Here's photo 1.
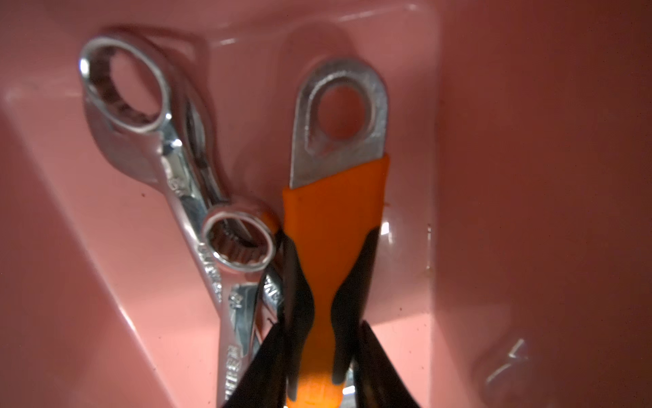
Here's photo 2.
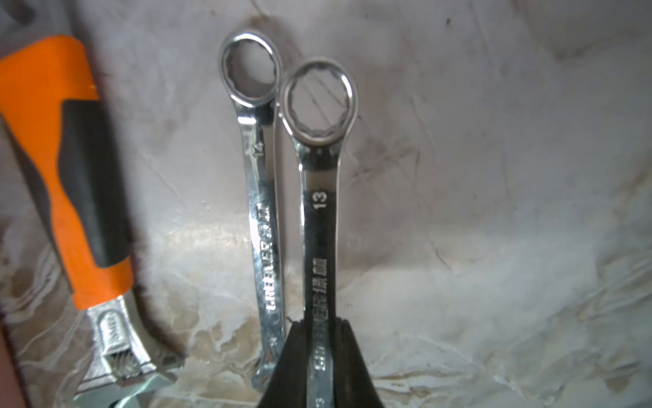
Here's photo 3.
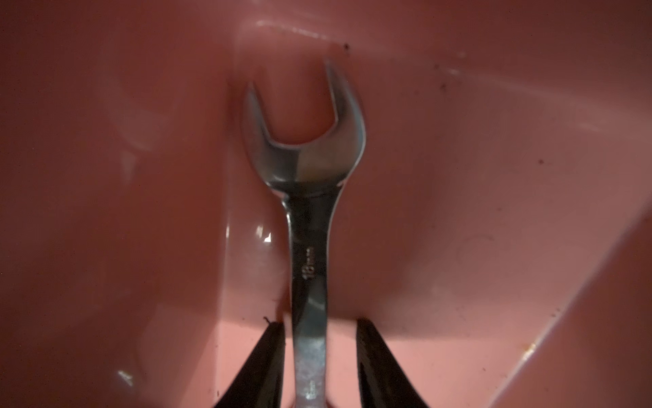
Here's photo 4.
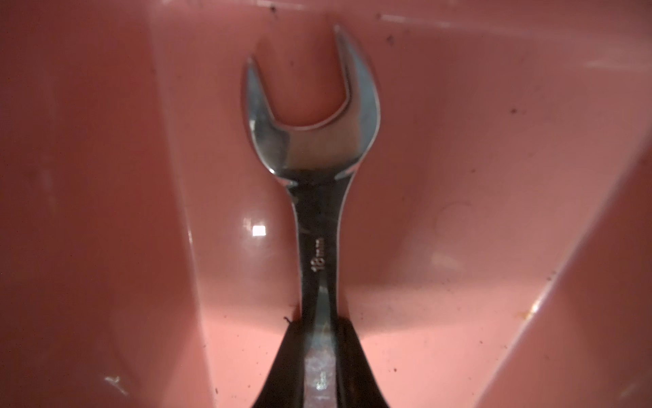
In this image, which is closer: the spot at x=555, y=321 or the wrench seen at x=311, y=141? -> The wrench seen at x=311, y=141.
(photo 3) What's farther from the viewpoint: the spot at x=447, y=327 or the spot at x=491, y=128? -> The spot at x=447, y=327.
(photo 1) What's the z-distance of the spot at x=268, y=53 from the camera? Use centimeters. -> Approximately 6.4 centimeters.
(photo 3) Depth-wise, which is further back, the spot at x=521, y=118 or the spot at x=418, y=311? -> The spot at x=418, y=311.
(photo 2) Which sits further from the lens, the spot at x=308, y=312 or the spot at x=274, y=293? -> The spot at x=274, y=293.
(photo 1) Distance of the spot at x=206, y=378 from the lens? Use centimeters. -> Approximately 11.1 centimeters.
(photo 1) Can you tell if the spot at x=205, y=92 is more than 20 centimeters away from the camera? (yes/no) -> No.
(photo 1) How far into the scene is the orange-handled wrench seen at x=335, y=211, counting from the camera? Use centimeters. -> Approximately 6.2 centimeters.
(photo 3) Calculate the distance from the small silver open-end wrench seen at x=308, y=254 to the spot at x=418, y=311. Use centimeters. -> Approximately 5.1 centimeters.
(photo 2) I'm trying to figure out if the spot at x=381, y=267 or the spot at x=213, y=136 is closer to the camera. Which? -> The spot at x=213, y=136.
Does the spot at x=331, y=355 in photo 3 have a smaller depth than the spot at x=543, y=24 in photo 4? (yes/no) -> No.
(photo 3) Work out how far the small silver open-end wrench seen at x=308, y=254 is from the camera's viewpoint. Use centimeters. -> Approximately 8.0 centimeters.
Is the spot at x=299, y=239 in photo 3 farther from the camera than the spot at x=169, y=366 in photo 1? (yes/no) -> No.
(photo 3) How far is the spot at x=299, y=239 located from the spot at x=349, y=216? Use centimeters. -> Approximately 1.9 centimeters.
